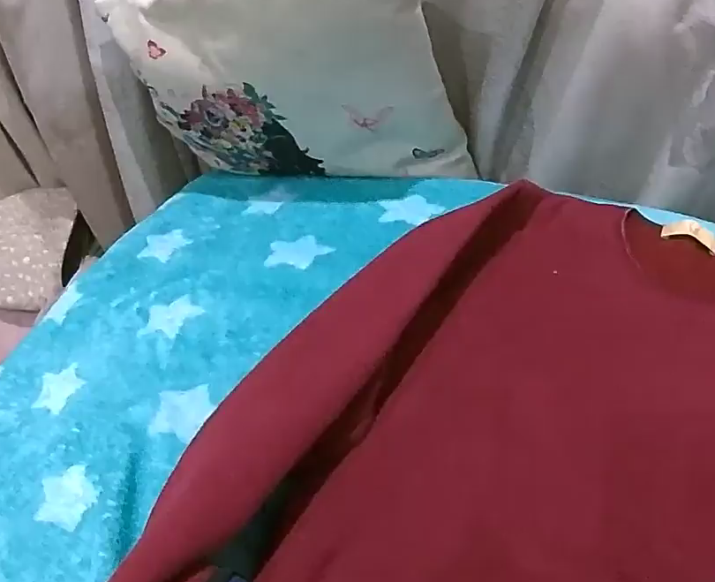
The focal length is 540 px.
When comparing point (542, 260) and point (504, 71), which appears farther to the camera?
point (504, 71)

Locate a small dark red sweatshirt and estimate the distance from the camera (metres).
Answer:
(575, 457), 0.238 metres

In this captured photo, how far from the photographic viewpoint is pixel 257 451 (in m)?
0.23

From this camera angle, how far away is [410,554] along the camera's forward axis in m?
0.22

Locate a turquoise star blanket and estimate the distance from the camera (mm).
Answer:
(134, 369), 380 mm

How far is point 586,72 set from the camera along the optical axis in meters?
0.42

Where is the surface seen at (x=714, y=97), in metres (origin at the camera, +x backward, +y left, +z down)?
(-0.369, -0.281, -0.182)

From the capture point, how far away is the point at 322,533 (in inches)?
9.21

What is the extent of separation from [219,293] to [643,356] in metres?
0.31

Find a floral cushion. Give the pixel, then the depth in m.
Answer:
[293,60], 0.422 m

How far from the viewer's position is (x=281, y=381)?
0.26m

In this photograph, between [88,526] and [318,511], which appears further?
[88,526]

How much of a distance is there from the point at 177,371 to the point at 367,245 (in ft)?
0.57

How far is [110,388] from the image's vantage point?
371 mm

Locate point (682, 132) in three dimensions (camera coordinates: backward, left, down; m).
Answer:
(-0.408, -0.272, -0.156)

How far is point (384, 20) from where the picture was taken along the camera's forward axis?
15.08 inches

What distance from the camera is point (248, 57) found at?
1.418ft

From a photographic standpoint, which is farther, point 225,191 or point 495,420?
point 225,191

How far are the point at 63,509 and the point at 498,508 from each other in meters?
0.27

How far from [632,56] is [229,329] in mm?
388
